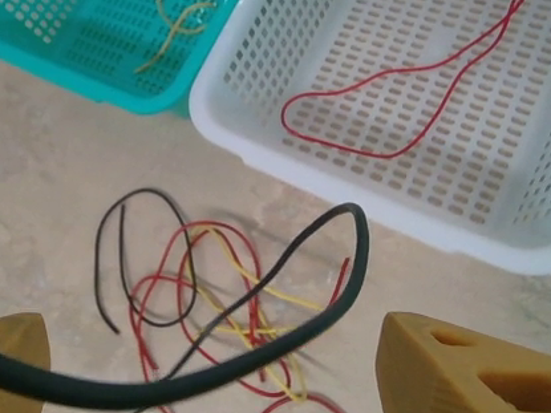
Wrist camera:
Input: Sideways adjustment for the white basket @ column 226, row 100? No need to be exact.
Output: right by 8 millimetres
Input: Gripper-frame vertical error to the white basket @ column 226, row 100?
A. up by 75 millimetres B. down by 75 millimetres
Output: B
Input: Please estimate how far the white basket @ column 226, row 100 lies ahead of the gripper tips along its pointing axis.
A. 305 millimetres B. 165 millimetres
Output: A
